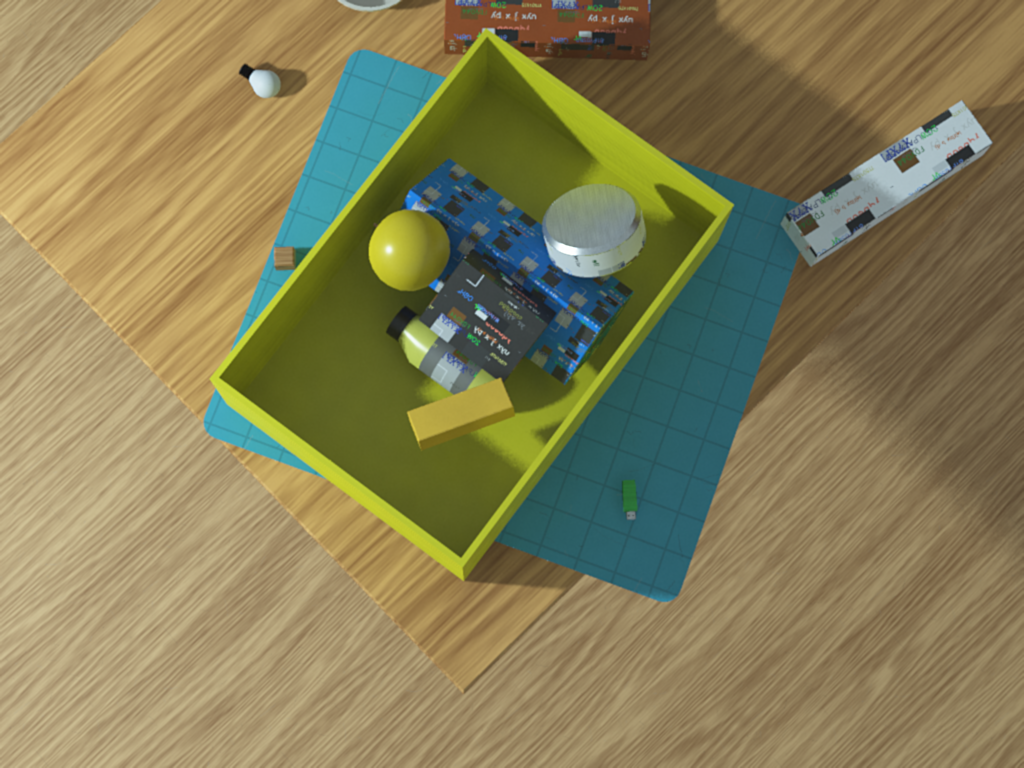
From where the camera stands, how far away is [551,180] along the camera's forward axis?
6.034 ft

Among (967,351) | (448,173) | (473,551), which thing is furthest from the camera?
(967,351)

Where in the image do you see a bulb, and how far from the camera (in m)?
[261, 81], 1.831 m

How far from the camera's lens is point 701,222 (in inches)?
70.80

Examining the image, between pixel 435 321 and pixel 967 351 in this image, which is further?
pixel 967 351

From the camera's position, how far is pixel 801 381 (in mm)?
2606

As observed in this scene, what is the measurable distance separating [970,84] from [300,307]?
64.3 centimetres

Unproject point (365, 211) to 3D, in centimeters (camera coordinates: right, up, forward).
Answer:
(-12.6, 14.9, 176.2)

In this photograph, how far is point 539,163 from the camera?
184.2 cm

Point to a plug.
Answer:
(629, 499)

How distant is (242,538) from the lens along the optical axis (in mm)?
2558

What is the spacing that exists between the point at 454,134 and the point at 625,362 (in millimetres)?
262

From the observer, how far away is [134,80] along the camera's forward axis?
185.5 centimetres

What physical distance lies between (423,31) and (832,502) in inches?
38.59

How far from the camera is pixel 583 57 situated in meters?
1.861

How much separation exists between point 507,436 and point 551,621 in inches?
31.17

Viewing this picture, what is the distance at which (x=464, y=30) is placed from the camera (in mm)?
1828

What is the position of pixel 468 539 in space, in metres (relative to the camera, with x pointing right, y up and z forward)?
(-0.038, -0.135, 1.777)
